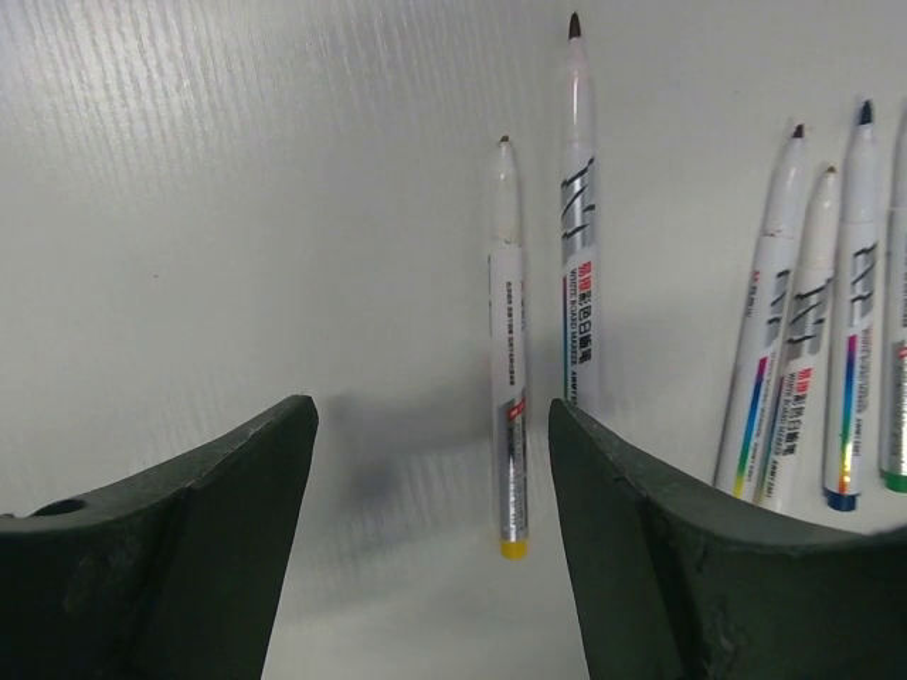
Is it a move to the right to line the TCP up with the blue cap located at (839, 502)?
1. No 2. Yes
2
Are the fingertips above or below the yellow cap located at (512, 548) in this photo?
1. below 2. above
2
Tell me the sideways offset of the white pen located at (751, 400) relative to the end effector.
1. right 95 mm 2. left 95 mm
1
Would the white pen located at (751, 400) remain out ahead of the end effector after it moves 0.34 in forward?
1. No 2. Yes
2
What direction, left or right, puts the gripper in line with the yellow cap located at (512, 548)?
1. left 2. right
2
